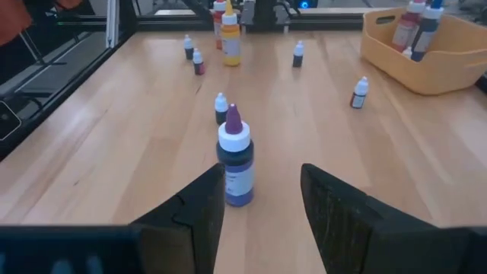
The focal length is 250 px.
Is the tray near (426, 64) still farther away than 130 millimetres along the line the tool tip is pointing? Yes.
Is the purple-capped bottle near (234, 157) still farther away than 200 millimetres along the line the tool tip is pointing? No.
how far should the hand go to the side and up or down to be in front of the tray near (426, 64)
Give it in mm. Roughly is fine. Say it as you would aloud. Two hundred fifty-five millimetres right, twenty-eight millimetres up.
Must the jaws be moved left so they line up with the purple-capped bottle near (234, 157)? Yes.
